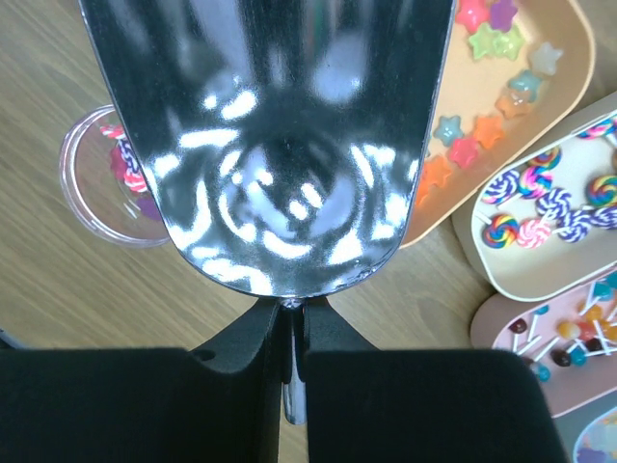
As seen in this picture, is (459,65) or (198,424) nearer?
(198,424)

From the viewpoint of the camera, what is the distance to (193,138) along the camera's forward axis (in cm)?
8.4

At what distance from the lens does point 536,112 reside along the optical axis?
253mm

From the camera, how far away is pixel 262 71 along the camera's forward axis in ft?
0.255

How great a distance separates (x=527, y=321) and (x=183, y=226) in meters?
0.312

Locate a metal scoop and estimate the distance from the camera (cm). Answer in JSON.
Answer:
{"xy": [271, 126], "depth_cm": 8.3}

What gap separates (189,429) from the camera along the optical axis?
0.038 meters

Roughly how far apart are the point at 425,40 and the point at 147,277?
0.891 ft

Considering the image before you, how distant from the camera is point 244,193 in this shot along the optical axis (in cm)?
8.9

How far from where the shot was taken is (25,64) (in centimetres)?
24.6

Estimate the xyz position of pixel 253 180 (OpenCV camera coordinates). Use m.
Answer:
(-0.014, -0.012, 0.088)

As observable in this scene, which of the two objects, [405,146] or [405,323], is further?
[405,323]

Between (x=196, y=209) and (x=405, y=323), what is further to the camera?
(x=405, y=323)

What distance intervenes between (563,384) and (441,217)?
19.7 centimetres

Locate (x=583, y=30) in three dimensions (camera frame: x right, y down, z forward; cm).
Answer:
(16.1, -12.0, 22.1)

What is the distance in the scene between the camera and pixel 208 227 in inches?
3.64

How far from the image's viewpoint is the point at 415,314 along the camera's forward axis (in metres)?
0.312

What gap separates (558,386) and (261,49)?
0.360m
